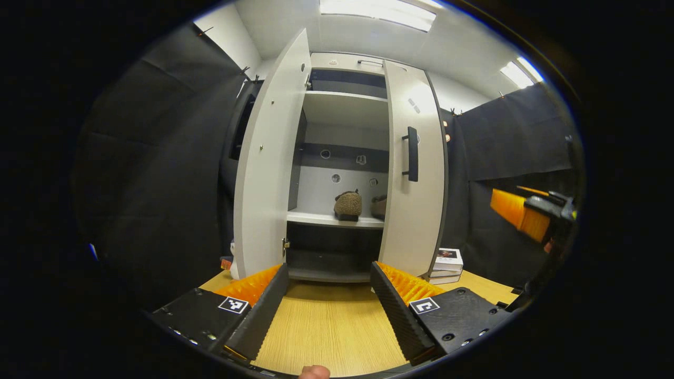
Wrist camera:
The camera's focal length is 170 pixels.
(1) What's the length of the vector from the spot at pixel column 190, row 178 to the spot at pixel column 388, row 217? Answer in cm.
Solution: Around 86.5 cm.
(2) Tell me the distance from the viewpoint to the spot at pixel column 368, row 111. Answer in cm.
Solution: Around 53.3 cm.
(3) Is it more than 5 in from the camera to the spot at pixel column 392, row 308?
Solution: Nope.
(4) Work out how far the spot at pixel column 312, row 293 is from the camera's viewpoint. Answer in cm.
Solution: Around 48.8 cm.
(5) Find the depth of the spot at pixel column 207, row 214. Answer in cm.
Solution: Around 71.9 cm.
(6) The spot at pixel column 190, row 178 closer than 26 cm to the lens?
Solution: Nope.
